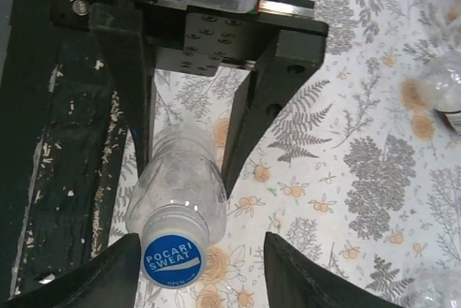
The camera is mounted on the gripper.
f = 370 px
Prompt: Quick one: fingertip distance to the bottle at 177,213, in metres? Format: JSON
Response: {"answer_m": 0.016}

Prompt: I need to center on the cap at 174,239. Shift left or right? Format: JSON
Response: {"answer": "left"}

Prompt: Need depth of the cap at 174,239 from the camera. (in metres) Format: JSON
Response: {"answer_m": 0.142}

